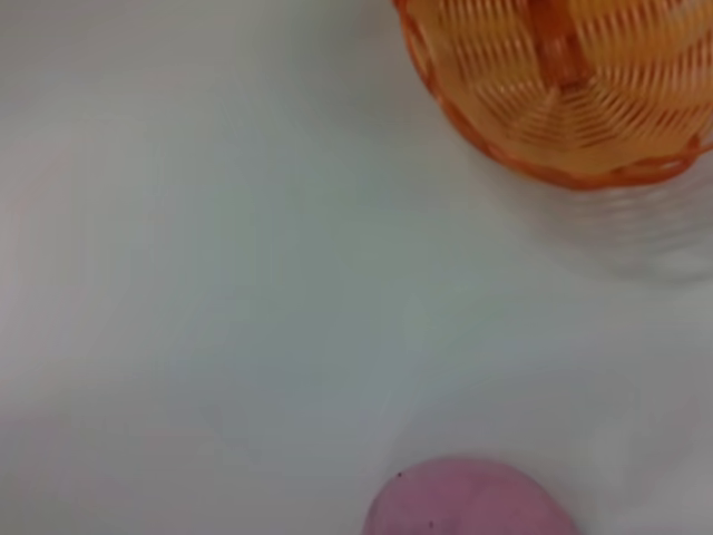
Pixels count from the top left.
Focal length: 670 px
I want to know how far the spot at (587,371) is from the camera. I need it in m. A rough figure will do.
=> 0.23
I want to know how far the spot at (658,477) is from the camera. I need it in m. A rough figure will do.
=> 0.22
I want to know how far the spot at (321,85) is from the camera. I need it in m. A rough figure will do.
=> 0.27
I want to know how far the spot at (425,425) is from the camera. I need it in m. A rough figure will do.
=> 0.22
I want to know how far the spot at (248,244) is from the camera. I need it in m. A rough figure will do.
=> 0.25
I want to know how far the spot at (74,158) is from the camera. I need it in m. A rough figure will do.
=> 0.27
Next, the distance between the spot at (658,477) and the spot at (35,140). I need it in m. A rough figure will do.
=> 0.26
